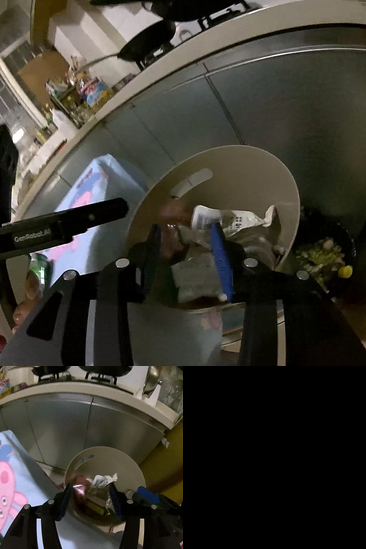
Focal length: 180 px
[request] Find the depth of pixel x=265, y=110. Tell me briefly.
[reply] Pixel x=265, y=110 sits 30.3 cm from the camera.
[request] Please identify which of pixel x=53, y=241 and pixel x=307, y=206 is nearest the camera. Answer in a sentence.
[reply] In this photo, of pixel x=53, y=241 and pixel x=307, y=206, the one closer to the camera is pixel x=53, y=241.
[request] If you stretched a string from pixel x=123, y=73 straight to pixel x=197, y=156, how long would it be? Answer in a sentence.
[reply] Measured in 3D, the distance from pixel x=123, y=73 to pixel x=197, y=156 is 122.4 cm.
